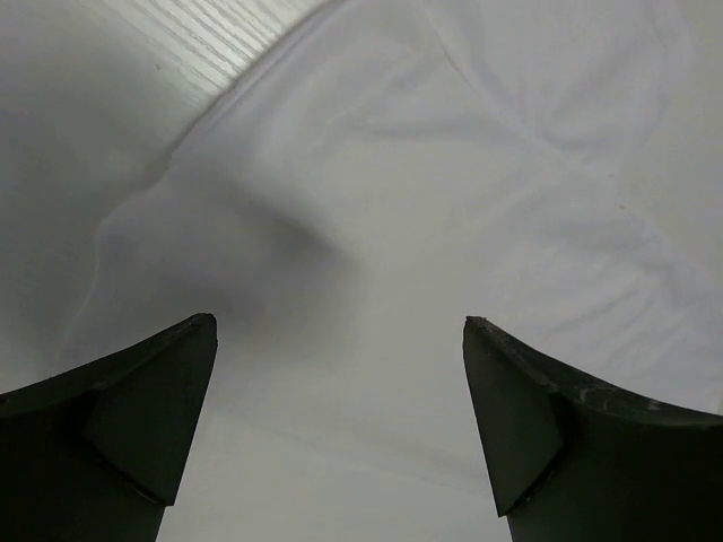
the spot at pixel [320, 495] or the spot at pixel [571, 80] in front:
The spot at pixel [571, 80]
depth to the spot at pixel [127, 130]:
0.16 metres
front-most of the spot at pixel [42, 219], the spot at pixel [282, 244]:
The spot at pixel [42, 219]
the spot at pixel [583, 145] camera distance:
0.24 metres
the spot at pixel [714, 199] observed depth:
0.31 metres
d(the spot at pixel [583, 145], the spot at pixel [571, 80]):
0.04 metres
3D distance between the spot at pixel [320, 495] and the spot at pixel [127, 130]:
0.23 metres
